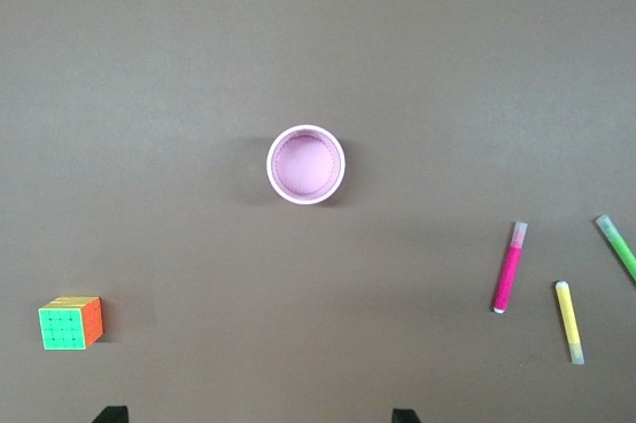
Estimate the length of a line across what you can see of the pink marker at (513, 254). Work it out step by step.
Physical size ≈ 12.9 cm
Opposite edges: (498, 312), (522, 223)
Size in the image = √((522 − 498)² + (312 − 223)²) = 92 px
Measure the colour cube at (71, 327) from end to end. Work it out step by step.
Physical size ≈ 7.2 cm
Opposite edges: (71, 297), (71, 349)
Size in the image = 349 − 297 = 52 px
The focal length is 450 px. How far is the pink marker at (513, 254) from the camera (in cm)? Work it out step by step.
Distance from the camera = focal length × physical size ÷ size in the image = 450 × 12.9 ÷ 92 = 63.1 cm
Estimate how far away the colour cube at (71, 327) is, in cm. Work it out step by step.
Distance from the camera = focal length × physical size ÷ size in the image = 450 × 7.2 ÷ 52 = 62.3 cm
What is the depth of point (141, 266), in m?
0.638
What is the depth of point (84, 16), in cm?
56.6
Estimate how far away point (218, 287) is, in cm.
64.3
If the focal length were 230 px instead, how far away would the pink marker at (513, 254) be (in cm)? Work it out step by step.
Distance from the camera = focal length × physical size ÷ size in the image = 230 × 12.9 ÷ 92 = 32.2 cm
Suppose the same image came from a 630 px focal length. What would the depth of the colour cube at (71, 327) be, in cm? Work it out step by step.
Distance from the camera = focal length × physical size ÷ size in the image = 630 × 7.2 ÷ 52 = 87.2 cm
